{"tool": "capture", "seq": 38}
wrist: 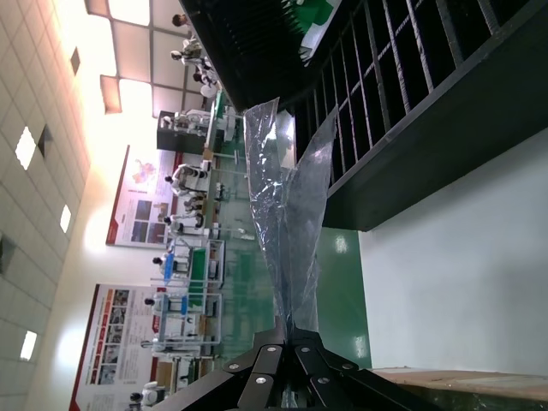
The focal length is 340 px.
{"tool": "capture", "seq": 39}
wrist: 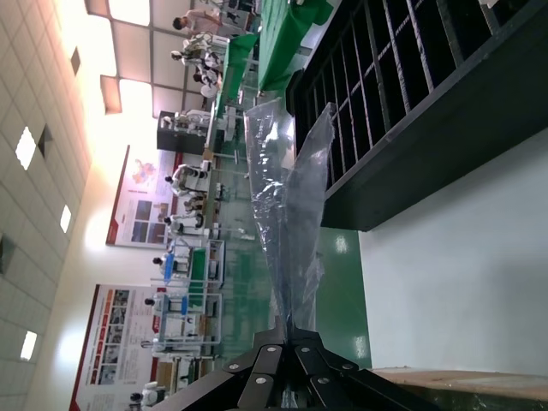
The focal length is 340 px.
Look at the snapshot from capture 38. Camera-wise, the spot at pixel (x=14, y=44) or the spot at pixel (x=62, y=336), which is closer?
Between the spot at pixel (x=14, y=44) and the spot at pixel (x=62, y=336), the one more in the foreground is the spot at pixel (x=14, y=44).
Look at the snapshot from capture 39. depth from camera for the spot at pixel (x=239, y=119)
The spot at pixel (x=239, y=119) sits 636 cm from the camera.
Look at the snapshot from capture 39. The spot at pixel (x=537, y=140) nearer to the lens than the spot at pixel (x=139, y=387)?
Yes.
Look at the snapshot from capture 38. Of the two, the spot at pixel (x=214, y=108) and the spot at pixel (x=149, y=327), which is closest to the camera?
Of the spot at pixel (x=214, y=108) and the spot at pixel (x=149, y=327), the one in front from the camera's view is the spot at pixel (x=214, y=108).
